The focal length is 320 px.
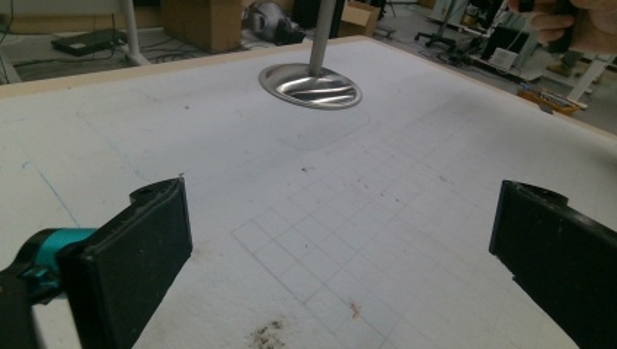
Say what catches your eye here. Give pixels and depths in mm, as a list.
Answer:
- white gridded sheet [306,189]: 277 mm

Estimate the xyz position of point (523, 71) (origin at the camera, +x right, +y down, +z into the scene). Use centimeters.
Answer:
(203.7, -97.7, 297.8)

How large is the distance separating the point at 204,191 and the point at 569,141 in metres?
0.539

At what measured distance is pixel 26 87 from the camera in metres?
0.322

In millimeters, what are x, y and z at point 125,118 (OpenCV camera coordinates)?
(-182, -56, 312)

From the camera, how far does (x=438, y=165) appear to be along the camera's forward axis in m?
0.351

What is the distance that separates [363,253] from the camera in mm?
232

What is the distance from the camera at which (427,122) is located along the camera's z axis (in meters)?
0.435

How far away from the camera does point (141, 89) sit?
14.30 inches

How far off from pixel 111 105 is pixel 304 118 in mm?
207

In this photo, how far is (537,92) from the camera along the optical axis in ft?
8.280

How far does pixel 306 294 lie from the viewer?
198mm

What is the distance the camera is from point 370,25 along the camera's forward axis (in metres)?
2.563

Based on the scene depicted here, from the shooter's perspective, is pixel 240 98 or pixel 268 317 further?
pixel 240 98

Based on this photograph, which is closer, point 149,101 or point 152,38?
point 149,101

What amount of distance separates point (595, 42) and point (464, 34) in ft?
13.578

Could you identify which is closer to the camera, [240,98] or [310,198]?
[310,198]

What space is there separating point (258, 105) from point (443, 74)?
0.434 metres
